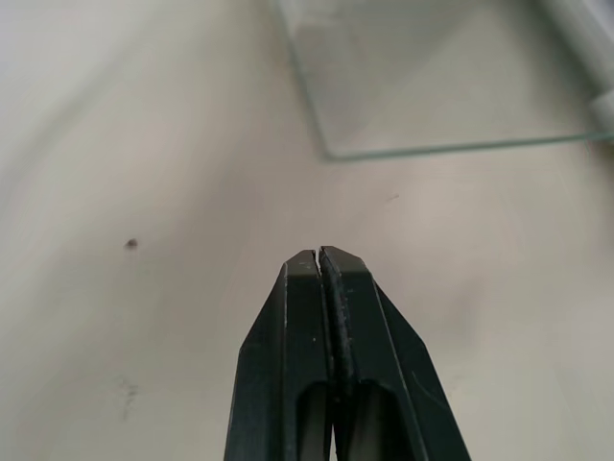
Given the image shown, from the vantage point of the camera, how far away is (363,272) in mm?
75

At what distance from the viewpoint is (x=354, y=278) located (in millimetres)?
73

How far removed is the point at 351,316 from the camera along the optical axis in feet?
0.214

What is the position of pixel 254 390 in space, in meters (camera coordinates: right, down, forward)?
(-0.007, 0.025, 0.059)

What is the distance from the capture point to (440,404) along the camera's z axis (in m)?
0.057

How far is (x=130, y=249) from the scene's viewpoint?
0.126m

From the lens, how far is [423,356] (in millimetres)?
63

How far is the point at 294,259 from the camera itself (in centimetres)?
9.0

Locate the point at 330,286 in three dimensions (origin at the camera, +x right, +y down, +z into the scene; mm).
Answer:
(5, 11, 74)

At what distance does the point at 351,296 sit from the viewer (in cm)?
6.9

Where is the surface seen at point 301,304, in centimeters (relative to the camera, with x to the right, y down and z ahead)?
(0.0, 1.4, 7.0)

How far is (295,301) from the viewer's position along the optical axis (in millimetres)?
71
